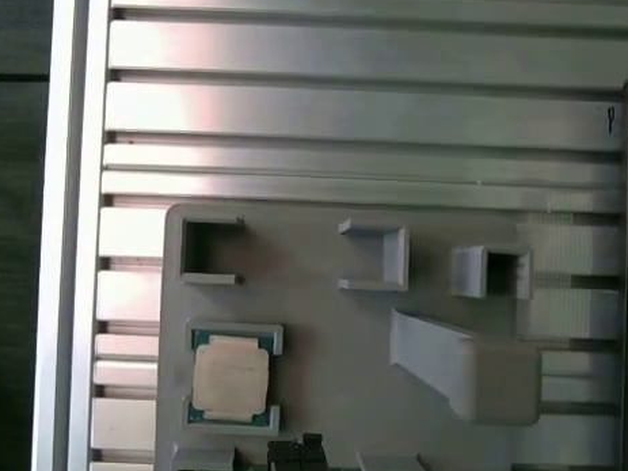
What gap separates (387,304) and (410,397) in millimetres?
58

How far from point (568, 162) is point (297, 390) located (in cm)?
22.4

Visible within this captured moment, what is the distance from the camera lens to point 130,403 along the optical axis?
0.323m

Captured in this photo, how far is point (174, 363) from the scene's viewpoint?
1.049 feet

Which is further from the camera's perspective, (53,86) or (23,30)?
(23,30)

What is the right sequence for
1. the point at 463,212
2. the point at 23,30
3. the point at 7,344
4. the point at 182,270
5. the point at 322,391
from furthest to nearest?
the point at 23,30 → the point at 7,344 → the point at 463,212 → the point at 322,391 → the point at 182,270

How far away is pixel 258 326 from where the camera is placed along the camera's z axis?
1.034 ft

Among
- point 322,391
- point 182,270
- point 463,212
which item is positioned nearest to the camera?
point 182,270

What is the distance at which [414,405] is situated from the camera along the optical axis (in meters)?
0.332

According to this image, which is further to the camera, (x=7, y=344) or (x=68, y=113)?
(x=7, y=344)

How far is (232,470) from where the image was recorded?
0.299 meters

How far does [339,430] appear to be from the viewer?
32.7 centimetres

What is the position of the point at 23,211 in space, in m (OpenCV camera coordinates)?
(-0.641, -0.055, 1.136)

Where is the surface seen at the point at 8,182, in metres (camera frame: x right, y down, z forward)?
(-0.677, -0.119, 1.139)

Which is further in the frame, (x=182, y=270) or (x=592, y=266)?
(x=592, y=266)

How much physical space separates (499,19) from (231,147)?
0.190m

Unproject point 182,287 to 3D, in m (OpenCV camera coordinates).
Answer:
(-0.080, 0.031, 0.323)

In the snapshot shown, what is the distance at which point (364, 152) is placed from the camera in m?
0.346

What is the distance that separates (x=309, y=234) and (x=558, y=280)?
0.160 m

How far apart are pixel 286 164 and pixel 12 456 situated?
3.645ft

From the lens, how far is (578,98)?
14.23 inches

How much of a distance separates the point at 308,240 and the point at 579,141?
185mm

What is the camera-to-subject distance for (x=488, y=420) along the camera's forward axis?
0.637 feet
